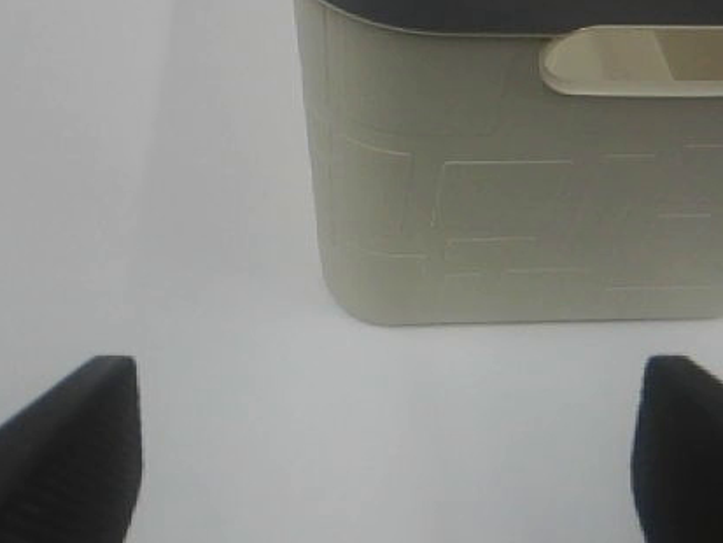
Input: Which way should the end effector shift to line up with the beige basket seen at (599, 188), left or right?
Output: right
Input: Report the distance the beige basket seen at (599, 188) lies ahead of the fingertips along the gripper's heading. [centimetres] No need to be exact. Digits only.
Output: 18
